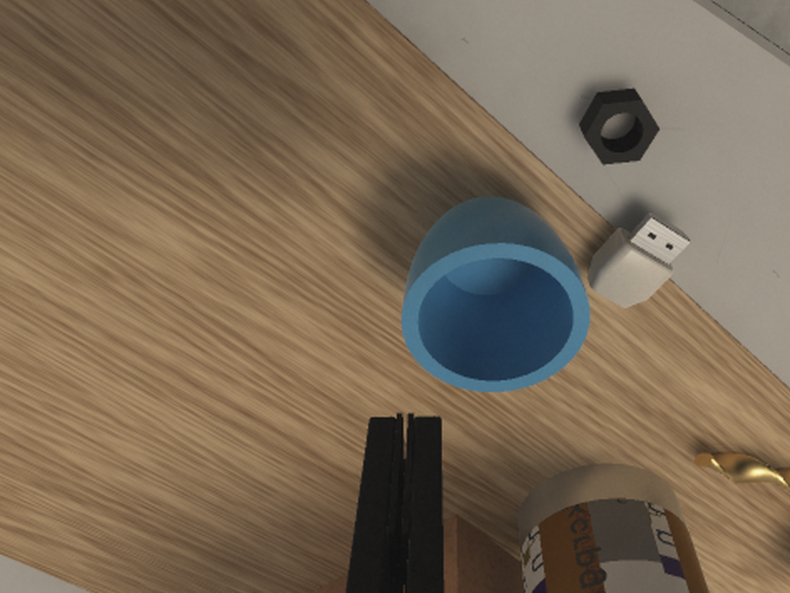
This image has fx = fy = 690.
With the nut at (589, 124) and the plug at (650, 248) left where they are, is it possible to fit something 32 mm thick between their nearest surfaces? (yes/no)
no
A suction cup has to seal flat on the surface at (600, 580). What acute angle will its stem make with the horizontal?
about 0 degrees
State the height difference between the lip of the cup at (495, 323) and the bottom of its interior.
about 31 mm
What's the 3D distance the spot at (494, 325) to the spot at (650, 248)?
about 47 mm
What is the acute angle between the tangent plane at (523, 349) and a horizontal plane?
about 86 degrees
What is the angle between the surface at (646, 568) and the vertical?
about 0 degrees
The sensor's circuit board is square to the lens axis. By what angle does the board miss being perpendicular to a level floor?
about 54 degrees
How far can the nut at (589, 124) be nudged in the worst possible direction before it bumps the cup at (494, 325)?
about 20 mm
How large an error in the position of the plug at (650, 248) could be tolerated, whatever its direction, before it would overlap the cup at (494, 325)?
about 9 mm
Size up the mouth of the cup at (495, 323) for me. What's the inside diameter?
about 38 mm
